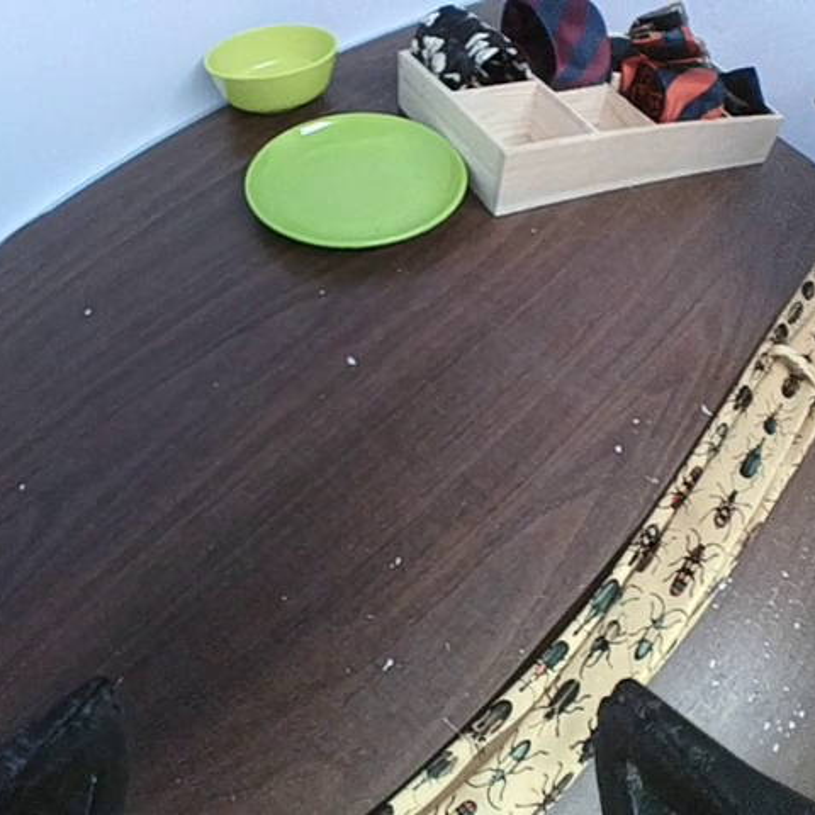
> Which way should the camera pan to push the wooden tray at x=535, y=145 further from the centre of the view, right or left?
left
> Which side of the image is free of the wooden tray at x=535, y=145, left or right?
left
